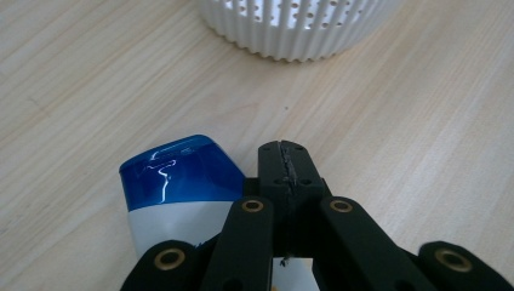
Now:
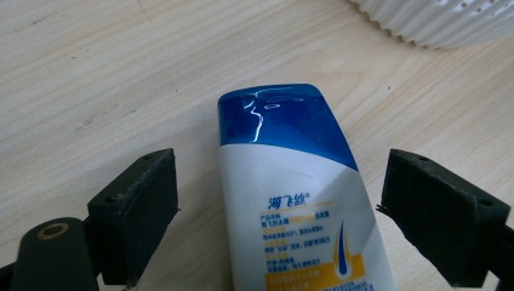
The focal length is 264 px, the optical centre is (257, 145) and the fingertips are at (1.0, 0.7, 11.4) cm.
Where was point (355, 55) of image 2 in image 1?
[247, 87]
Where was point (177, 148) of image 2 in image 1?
[97, 228]
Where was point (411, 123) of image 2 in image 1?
[316, 134]
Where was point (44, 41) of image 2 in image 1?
out of view
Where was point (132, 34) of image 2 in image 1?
[34, 133]
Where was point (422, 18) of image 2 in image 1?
[286, 42]
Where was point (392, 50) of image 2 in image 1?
[281, 72]
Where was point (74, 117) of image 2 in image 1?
out of view
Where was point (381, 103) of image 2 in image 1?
[282, 125]
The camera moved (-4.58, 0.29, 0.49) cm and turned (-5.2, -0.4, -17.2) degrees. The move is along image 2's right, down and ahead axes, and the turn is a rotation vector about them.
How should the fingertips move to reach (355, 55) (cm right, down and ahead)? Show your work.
Match in image 1: (247, 87)
Lens distortion: small
With the camera's turn undone = (247, 87) rotated by (5.2, 0.4, 17.2) degrees = (270, 62)
Disparity in x = 270 - 355 = -85 px
Pixels from centre = 270 - 257 = 13 px
Depth = (focal length · move right - pixels from centre · move ahead) / disparity = (264 · (-4.58) - 13 · 0.49) / (-85) = (-1209.12 - 6.37) / (-85) = -1215.49 / (-85) = 14.3 cm
Right of the camera = (x - centre x) · depth / focal length = (355 - 257) · 14.3 / 264 = 5.3 cm
Down from the camera = (y - centre y) · depth / focal length = (55 - 145) · 14.3 / 264 = -4.9 cm
From the fingertips = (right, down, depth) - fingertips = (5.3, -4.9, 14.3) - (1.0, 0.7, 11.4) = (4.3, -5.6, 2.9) cm
Would the fingertips close on that exact spot? no
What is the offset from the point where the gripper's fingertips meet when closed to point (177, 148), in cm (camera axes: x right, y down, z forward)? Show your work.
Match in image 1: (97, 228)
Lens distortion: small
With the camera's turn undone = (97, 228) rotated by (5.2, 0.4, 17.2) degrees = (88, 153)
Disparity in x = 88 - 177 = -89 px
Pixels from centre = 88 - 257 = -169 px
Depth = (focal length · move right - pixels from centre · move ahead) / disparity = (264 · (-4.58) - (-169) · 0.49) / (-89) = (-1209.12 - (-82.81)) / (-89) = -1126.31 / (-89) = 12.7 cm
Right of the camera = (x - centre x) · depth / focal length = (177 - 257) · 12.7 / 264 = -3.8 cm
Down from the camera = (y - centre y) · depth / focal length = (148 - 145) · 12.7 / 264 = 0.1 cm
From the fingertips = (right, down, depth) - fingertips = (-3.8, 0.1, 12.7) - (1.0, 0.7, 11.4) = (-4.8, -0.6, 1.3) cm
Would the fingertips close on that exact spot? maybe
